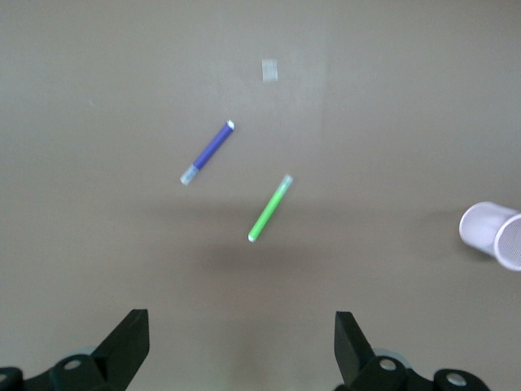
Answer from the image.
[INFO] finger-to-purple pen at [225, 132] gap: 40.5cm
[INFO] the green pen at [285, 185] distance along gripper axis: 38.8cm
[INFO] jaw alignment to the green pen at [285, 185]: right 4.8cm / up 5.2cm
